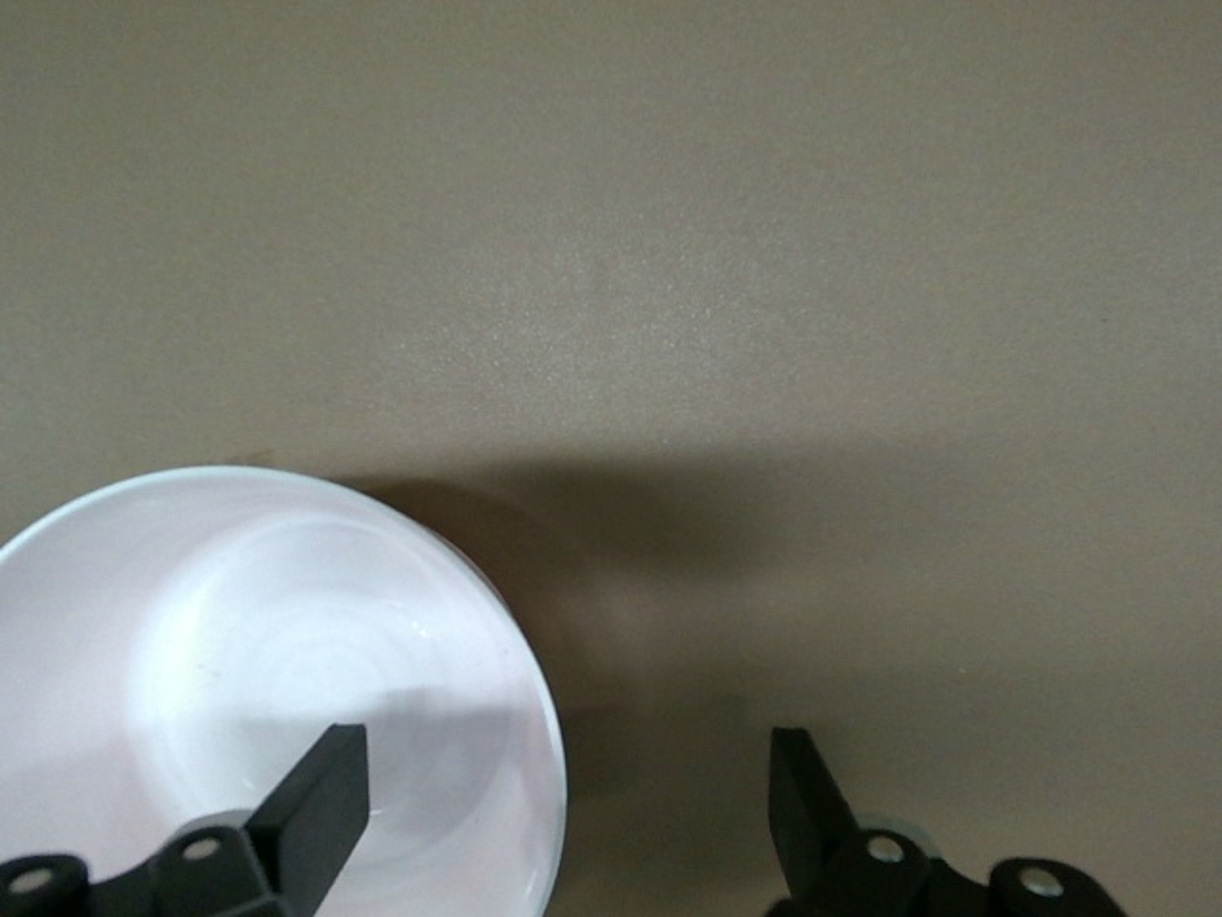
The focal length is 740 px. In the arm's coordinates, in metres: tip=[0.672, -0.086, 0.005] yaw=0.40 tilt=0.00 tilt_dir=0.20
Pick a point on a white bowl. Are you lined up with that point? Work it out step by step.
White bowl: at (201, 616)
Where the gripper would land: (570, 746)
Offset right in the picture ≈ -0.087 m
Offset up in the picture ≈ 0.027 m
Picture right, in the arm's axes = (cos(yaw), sin(yaw)) = (cos(0.40), sin(0.40)) = (0.921, 0.389)
Picture up, in the arm's axes = (-sin(yaw), cos(yaw)) = (-0.389, 0.921)
Move = offset right * picture right + offset up * picture up = -0.087 * (0.921, 0.389) + 0.027 * (-0.389, 0.921) = (-0.091, -0.009) m
New position = tip + move = (0.672, -0.086) + (-0.091, -0.009) = (0.581, -0.095) m
Distance to move = sqrt((-0.091)^2 + (-0.009)^2) = 0.091 m
Lined up (within 0.02 m)? 0.091 >= 0.02, so no
